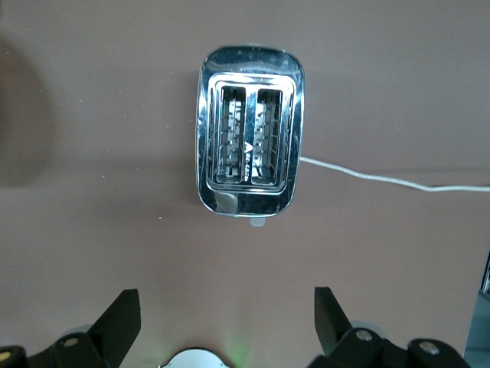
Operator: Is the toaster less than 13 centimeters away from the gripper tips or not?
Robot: No.
